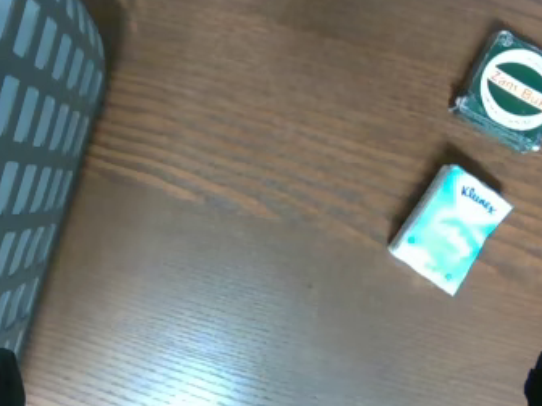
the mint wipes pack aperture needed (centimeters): 4.9
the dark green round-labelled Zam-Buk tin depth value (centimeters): 35.8
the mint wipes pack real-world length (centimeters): 7.2
